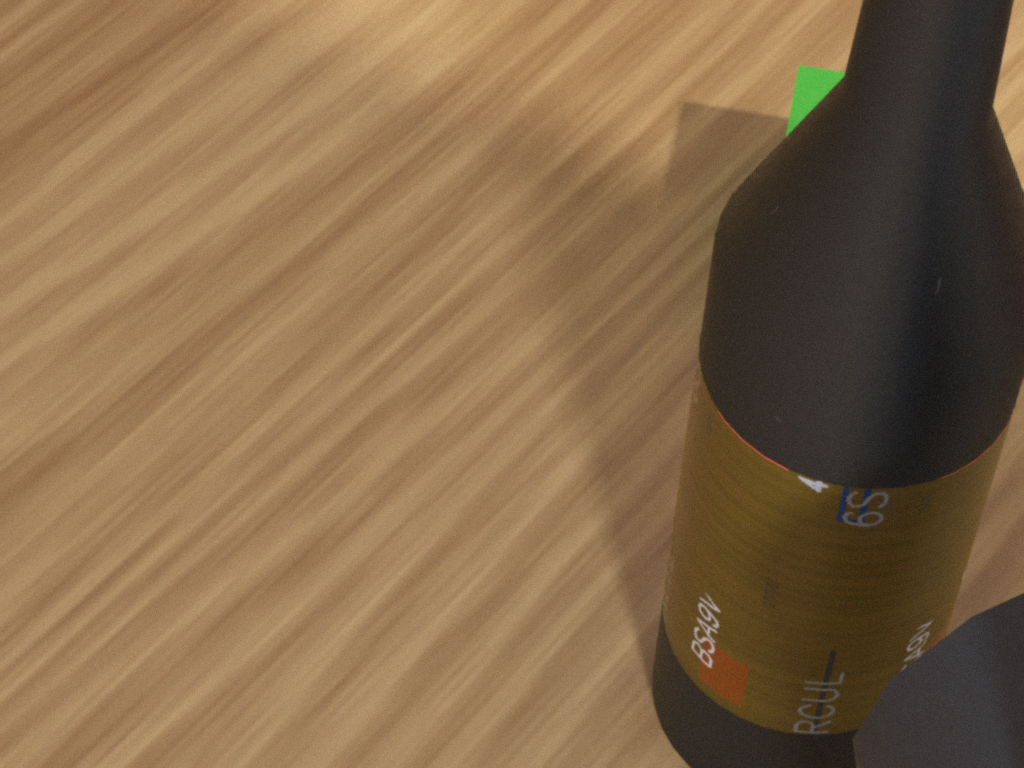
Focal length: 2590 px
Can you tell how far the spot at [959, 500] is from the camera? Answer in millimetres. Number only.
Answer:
609
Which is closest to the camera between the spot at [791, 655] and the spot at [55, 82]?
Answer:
spot at [791, 655]
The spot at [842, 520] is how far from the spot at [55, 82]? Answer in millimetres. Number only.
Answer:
378
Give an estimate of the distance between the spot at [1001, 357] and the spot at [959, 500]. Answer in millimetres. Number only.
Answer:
52
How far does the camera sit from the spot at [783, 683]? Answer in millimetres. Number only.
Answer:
661
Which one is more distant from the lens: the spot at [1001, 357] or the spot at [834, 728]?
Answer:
spot at [834, 728]
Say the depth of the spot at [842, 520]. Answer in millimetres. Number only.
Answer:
602
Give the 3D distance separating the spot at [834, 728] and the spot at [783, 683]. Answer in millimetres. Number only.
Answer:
25
